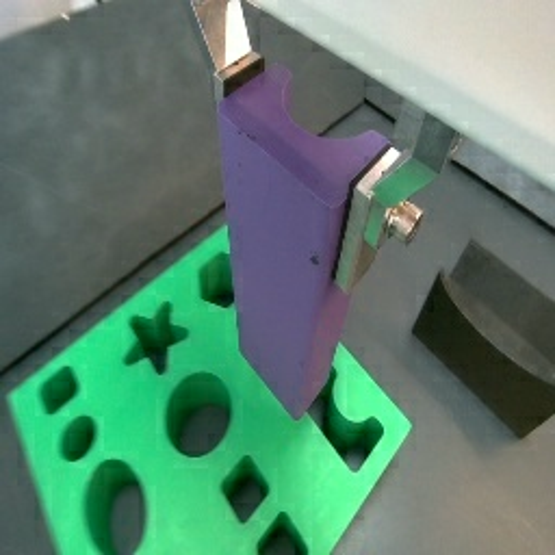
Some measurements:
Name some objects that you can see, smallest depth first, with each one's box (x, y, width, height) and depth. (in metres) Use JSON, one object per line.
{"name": "green shape sorter board", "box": [9, 228, 401, 327], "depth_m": 0.272}
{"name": "black curved block", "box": [412, 243, 143, 195], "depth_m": 0.359}

